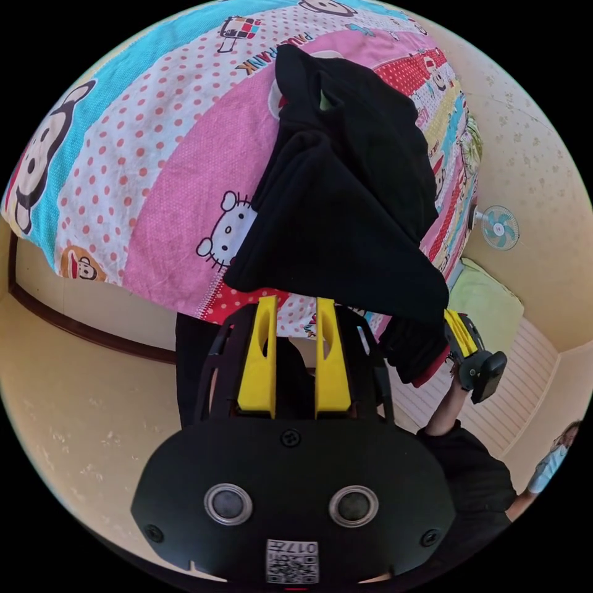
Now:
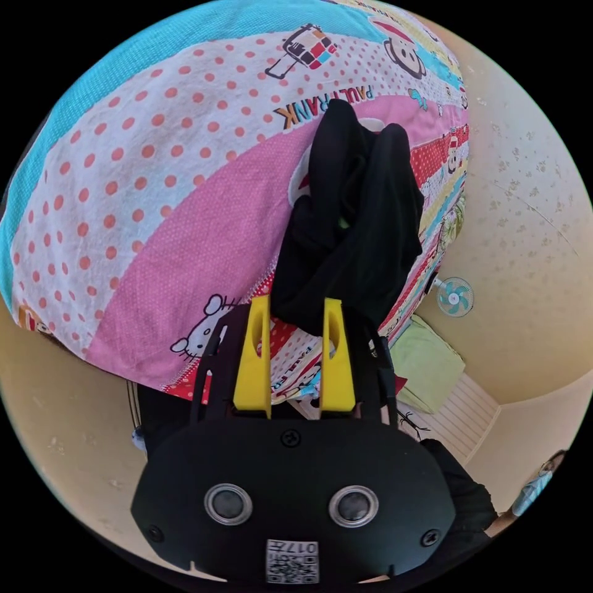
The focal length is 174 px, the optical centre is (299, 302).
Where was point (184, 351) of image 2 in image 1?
[210, 255]
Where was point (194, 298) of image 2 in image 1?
[210, 196]
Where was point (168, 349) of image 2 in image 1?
[194, 252]
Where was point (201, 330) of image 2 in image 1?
[222, 228]
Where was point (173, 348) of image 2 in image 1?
[199, 251]
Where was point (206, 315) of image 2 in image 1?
[223, 211]
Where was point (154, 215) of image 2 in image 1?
[171, 143]
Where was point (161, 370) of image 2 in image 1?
[193, 283]
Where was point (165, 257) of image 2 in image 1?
[183, 167]
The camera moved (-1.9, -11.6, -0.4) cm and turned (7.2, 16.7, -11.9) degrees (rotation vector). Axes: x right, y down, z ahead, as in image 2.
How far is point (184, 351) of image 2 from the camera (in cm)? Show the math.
In image 1: (210, 255)
Lens distortion: too large to triangulate
Depth ≈ 16.4 cm
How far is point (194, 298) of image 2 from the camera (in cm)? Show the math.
In image 1: (210, 196)
Lens distortion: too large to triangulate
Depth ≈ 14.3 cm
